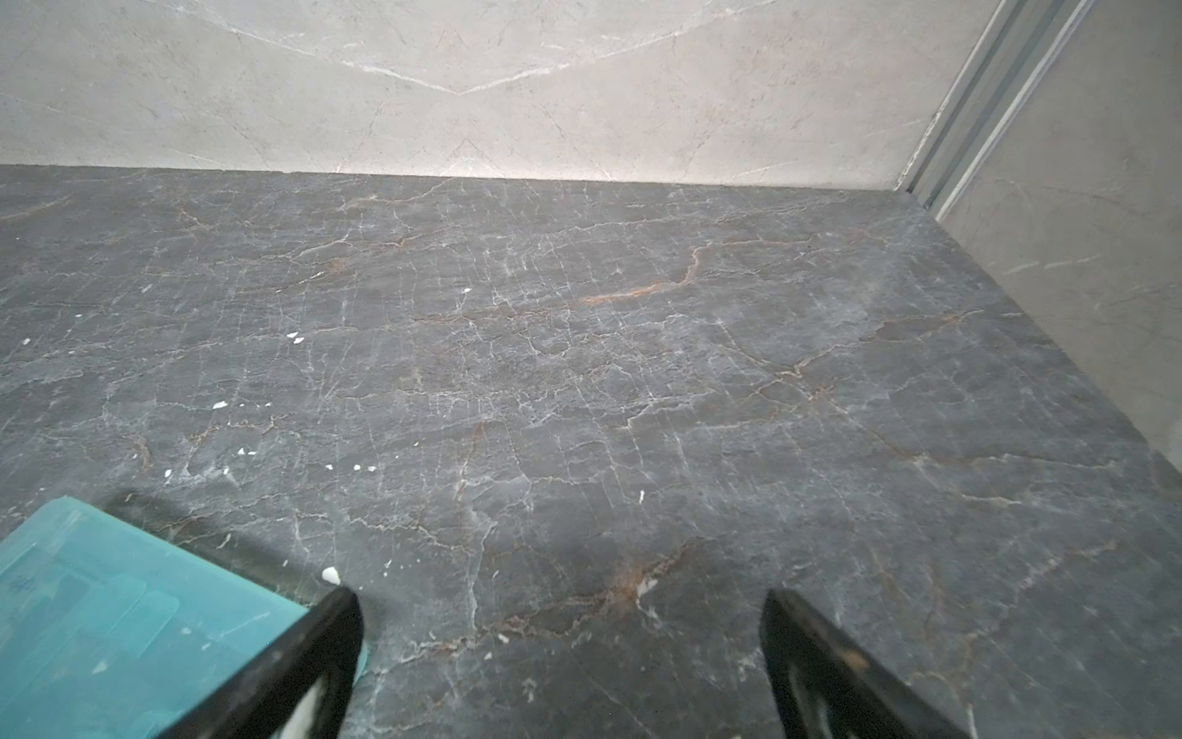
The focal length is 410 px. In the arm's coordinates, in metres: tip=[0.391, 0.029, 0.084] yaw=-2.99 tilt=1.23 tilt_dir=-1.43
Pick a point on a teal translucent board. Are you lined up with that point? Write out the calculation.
Teal translucent board: at (127, 620)
Going straight down, the gripper lands at: (569, 674)
Error right in the picture ≈ -0.168 m
Error up in the picture ≈ 0.015 m
Picture right, in the arm's axes = (cos(yaw), sin(yaw)) = (cos(-2.99), sin(-2.99)) = (-0.989, -0.151)
Picture up, in the arm's axes = (-sin(yaw), cos(yaw)) = (0.151, -0.989)
Move = error right × picture right + error up × picture up = -0.168 × (-0.989, -0.151) + 0.015 × (0.151, -0.989) = (0.168, 0.011) m
Target = tip + move = (0.391, 0.029) + (0.168, 0.011) = (0.559, 0.040) m
Length of the move = √(0.168² + 0.011²) = 0.168 m
Lined up (within 0.02 m)? 0.168 ≥ 0.02, so no
